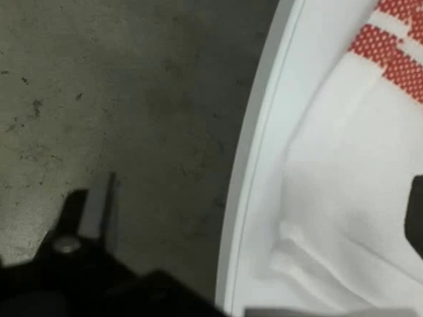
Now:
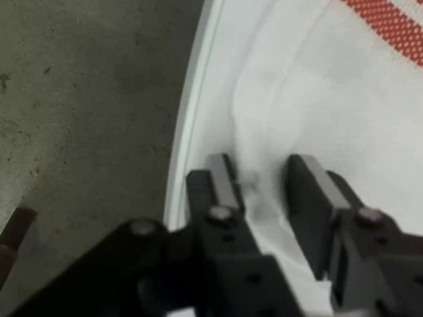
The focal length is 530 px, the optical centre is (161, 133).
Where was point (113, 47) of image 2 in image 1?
[143, 73]
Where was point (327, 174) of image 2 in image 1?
moved
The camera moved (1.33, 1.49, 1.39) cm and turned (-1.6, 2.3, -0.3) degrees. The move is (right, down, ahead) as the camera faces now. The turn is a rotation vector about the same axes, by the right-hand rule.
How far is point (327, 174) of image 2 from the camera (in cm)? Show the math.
Same point in image 1: it moved, so can't triangulate
Depth by eye ≈ 15.9 cm
